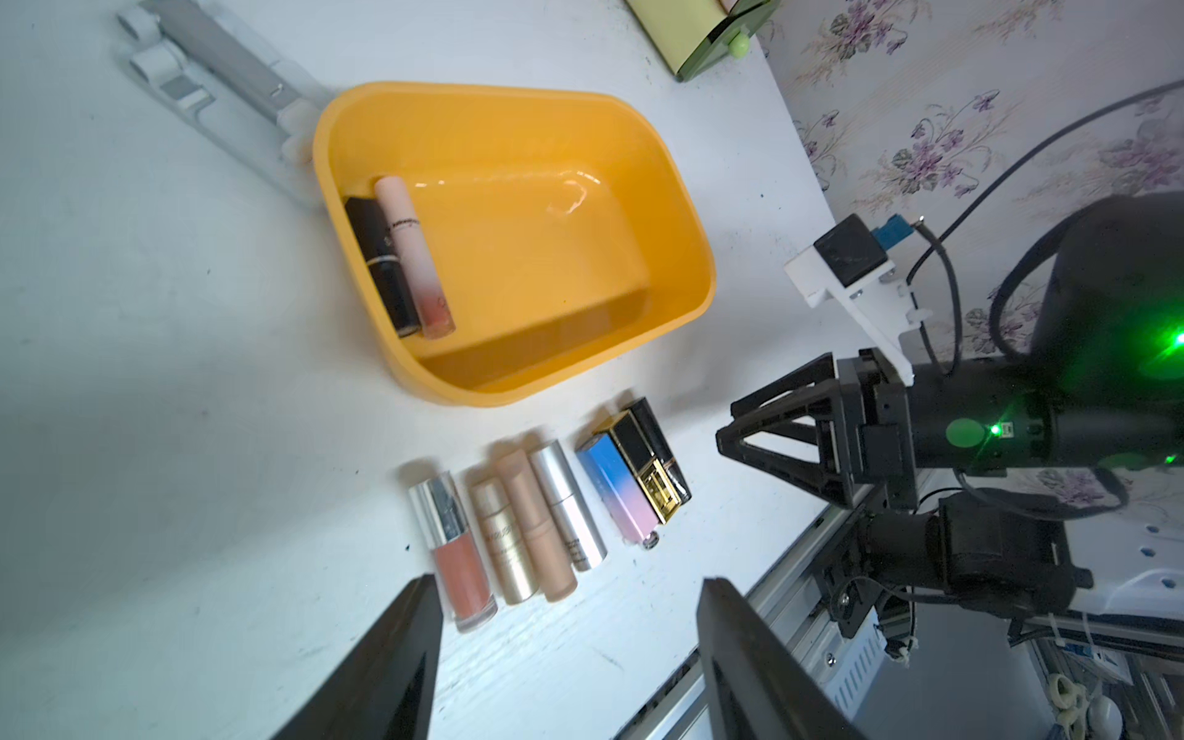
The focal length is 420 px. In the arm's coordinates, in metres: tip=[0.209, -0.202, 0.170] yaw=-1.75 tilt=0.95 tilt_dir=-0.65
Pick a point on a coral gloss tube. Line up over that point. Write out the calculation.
Coral gloss tube: at (458, 565)
Spot straight below the gripper: (431, 559)
Gap right in the image ≈ 0.013 m
Gap up in the image ≈ -0.003 m
Image right, in the arm's axes = (cos(yaw), sin(yaw)) = (cos(-1.75), sin(-1.75)) = (-0.178, -0.984)
Image up, in the arm's axes = (-sin(yaw), cos(yaw)) = (0.984, -0.178)
Move = gap right × image right + gap up × image up = 0.013 × (-0.178, -0.984) + (-0.003) × (0.984, -0.178) = (-0.005, -0.012) m
Goal = tip + move = (0.209, -0.202) + (-0.005, -0.012) = (0.204, -0.214) m
Length of the move = √((-0.005)² + (-0.012)²) = 0.013 m
Lined up already (within 0.02 m)? 0.013 < 0.02, so yes
